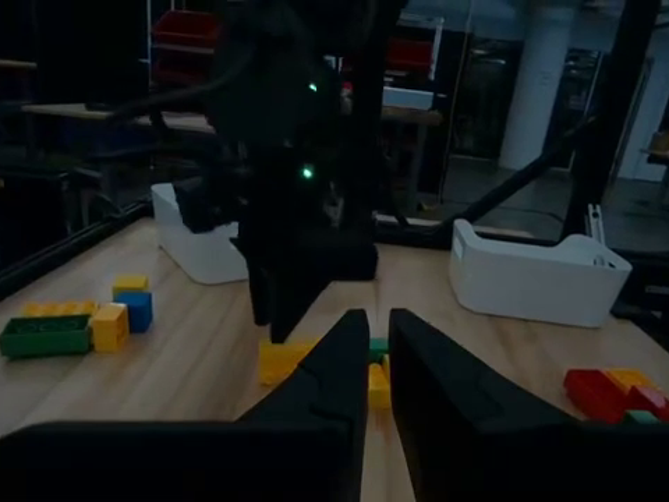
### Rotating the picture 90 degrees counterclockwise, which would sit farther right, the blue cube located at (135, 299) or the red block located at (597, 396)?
the red block

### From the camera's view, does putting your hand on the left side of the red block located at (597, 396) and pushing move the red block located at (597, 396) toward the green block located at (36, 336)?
no

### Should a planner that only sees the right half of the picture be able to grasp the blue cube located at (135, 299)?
no

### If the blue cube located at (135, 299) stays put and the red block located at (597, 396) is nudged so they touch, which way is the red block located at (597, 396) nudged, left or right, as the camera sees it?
left

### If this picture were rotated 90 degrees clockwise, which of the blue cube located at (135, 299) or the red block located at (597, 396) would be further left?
the red block

